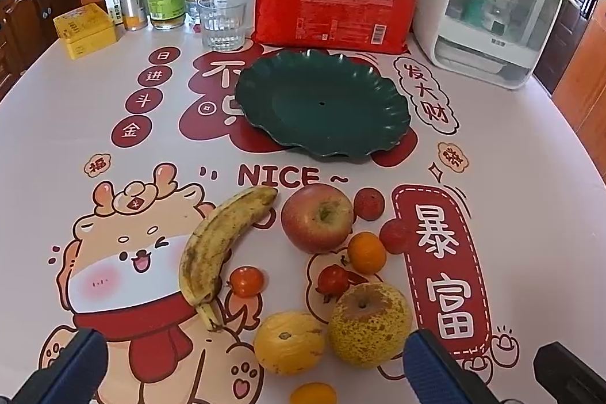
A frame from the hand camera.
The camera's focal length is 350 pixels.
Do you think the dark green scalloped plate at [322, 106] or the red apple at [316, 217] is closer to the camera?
The red apple is in front.
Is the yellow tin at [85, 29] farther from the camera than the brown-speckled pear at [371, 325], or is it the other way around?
The more distant is the yellow tin.
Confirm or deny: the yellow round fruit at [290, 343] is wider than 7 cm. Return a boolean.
False
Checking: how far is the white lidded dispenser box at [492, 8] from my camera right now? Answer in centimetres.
41.7 cm, roughly.
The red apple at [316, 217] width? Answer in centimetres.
6.2 cm or so.
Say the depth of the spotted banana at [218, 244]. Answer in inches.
Around 11.9 in.
